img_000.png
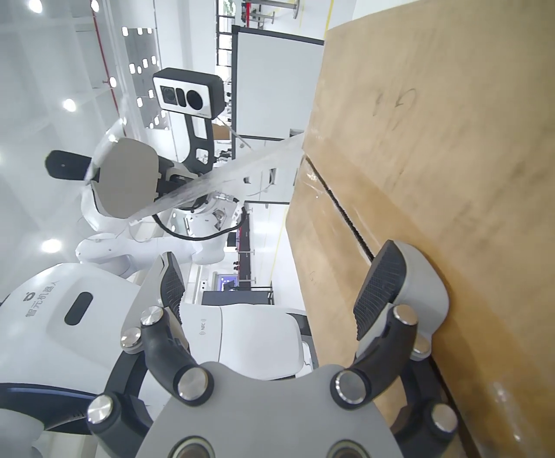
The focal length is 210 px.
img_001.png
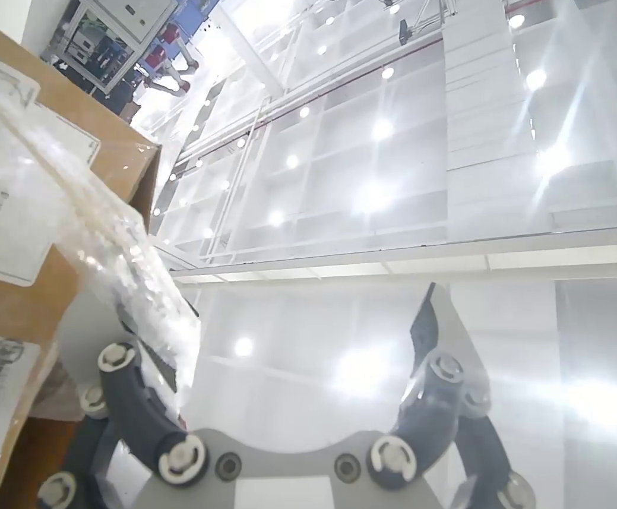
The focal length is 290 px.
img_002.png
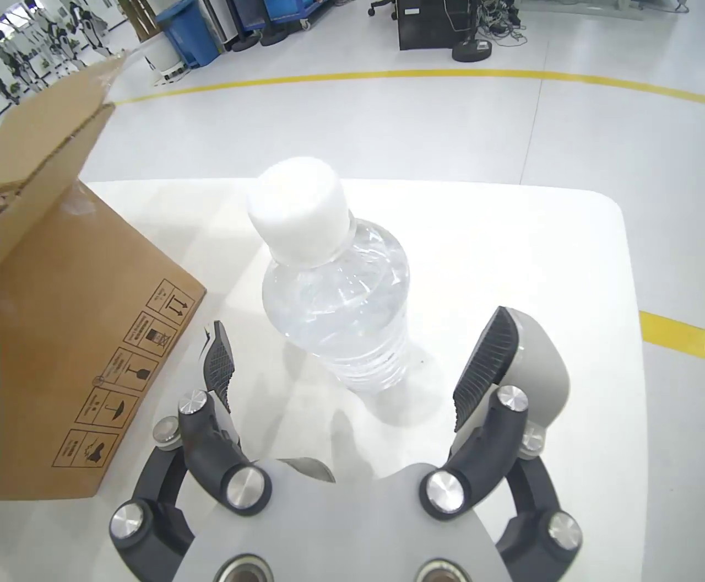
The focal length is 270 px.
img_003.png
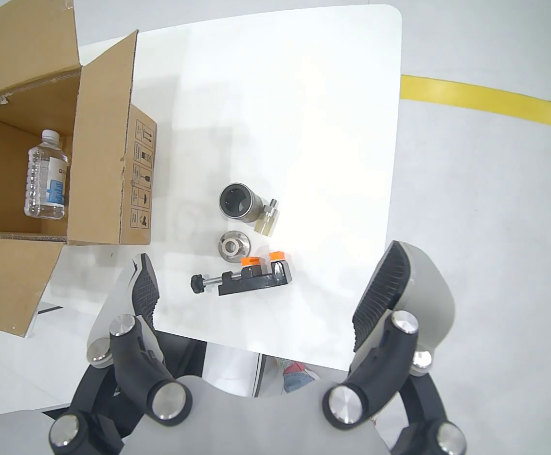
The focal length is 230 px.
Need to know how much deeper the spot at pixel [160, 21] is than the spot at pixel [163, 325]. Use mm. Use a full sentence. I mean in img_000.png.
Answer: The spot at pixel [160, 21] is more remote from the camera than the spot at pixel [163, 325] by 3719 millimetres.
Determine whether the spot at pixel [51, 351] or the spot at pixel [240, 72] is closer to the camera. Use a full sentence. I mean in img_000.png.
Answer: Comparing how far the spot at pixel [51, 351] and the spot at pixel [240, 72] are from the camera, the nearer is the spot at pixel [51, 351].
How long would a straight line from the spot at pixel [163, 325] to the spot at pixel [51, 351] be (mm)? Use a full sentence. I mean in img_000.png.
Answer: The spot at pixel [163, 325] and the spot at pixel [51, 351] sit about 400 millimetres from each other.
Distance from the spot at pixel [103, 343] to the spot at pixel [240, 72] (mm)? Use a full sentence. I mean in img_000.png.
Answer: The direct distance between the spot at pixel [240, 72] and the spot at pixel [103, 343] works out to 888 millimetres.
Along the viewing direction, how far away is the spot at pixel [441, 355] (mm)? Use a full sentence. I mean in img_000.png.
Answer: In camera coordinates, the spot at pixel [441, 355] has a depth of 84 millimetres.
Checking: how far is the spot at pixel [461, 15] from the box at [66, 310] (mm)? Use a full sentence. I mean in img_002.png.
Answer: Between the spot at pixel [461, 15] and the box at [66, 310], the distance is 2475 millimetres.
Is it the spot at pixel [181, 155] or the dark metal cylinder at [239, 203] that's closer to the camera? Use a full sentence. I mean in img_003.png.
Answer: Comparing the spot at pixel [181, 155] and the dark metal cylinder at [239, 203], the smaller distance from the camera belongs to the dark metal cylinder at [239, 203].
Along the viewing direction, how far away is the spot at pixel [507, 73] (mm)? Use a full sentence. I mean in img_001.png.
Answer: Seen from the camera, the spot at pixel [507, 73] lies at a depth of 5104 millimetres.
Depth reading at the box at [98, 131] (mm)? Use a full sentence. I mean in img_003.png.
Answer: From the lens, the box at [98, 131] is about 255 millimetres away.
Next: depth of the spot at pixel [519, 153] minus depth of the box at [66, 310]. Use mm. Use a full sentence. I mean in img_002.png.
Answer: Seen from the camera, the spot at pixel [519, 153] lies further off than the box at [66, 310] by about 1018 millimetres.
